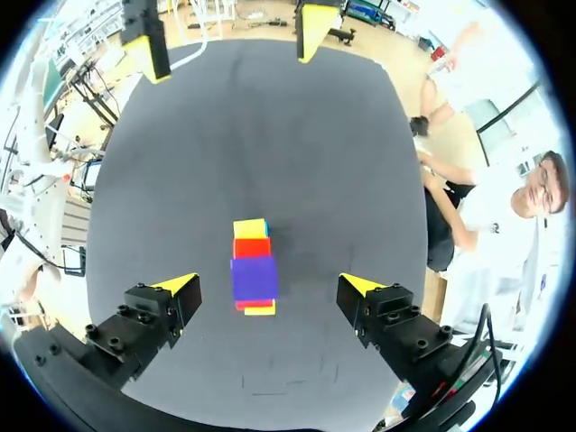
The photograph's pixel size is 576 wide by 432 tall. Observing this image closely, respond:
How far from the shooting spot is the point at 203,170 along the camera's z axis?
10.72 inches

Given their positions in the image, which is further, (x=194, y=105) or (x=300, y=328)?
(x=194, y=105)

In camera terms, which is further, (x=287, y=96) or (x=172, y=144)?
(x=287, y=96)

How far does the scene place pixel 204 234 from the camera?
257mm

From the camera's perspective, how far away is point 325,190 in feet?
0.948

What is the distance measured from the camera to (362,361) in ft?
0.811

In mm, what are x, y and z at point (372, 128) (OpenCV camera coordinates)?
(169, -170, 322)

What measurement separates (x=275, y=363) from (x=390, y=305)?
0.265 metres

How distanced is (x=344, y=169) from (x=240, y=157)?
0.168 metres

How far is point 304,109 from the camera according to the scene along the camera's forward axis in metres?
0.311

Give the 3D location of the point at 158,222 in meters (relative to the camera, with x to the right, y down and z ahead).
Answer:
(-0.202, 0.011, 0.250)

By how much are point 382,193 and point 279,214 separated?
0.181 m

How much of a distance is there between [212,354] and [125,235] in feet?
0.804

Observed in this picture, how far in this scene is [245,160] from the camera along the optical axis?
0.283m

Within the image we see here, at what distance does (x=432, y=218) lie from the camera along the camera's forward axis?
48.8 cm

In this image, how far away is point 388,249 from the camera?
0.936 feet

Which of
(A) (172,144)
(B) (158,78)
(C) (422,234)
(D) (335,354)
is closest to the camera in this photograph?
(B) (158,78)
